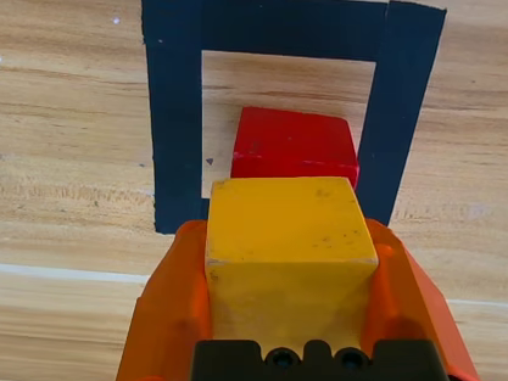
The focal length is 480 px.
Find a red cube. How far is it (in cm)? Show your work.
Position in the image: (294, 145)
Endpoints: (236, 141), (355, 152)
Size in pixels = √((355 - 236)² + (152 - 141)²) = 120 px
Real size ≈ 3.9 cm
Distance = focal length × real size / size in pixels = 480 × 3.9 / 120 = 15.6 cm
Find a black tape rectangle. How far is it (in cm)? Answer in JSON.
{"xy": [176, 104], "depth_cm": 18.1}
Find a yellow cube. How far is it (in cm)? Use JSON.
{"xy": [288, 255], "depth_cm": 11.9}
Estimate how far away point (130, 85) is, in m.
0.177
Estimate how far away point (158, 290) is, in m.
0.111
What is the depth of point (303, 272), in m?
0.119
